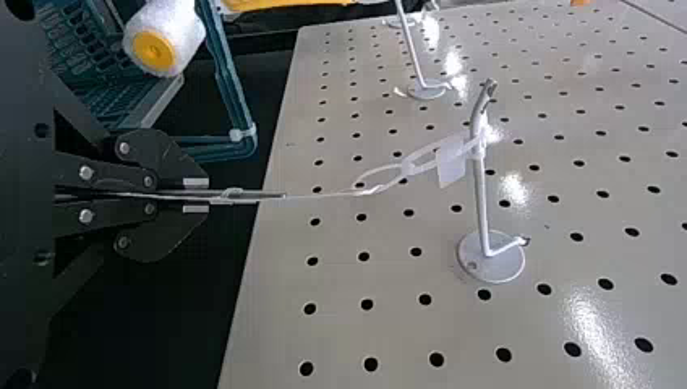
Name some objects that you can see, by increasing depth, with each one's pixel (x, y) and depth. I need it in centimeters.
- white metal hook stand: [491, 256]; 18.3 cm
- white yellow roll: [162, 38]; 23.0 cm
- yellow object: [153, 49]; 23.6 cm
- white metal hook stand: [422, 89]; 31.5 cm
- teal plastic basket: [85, 49]; 35.5 cm

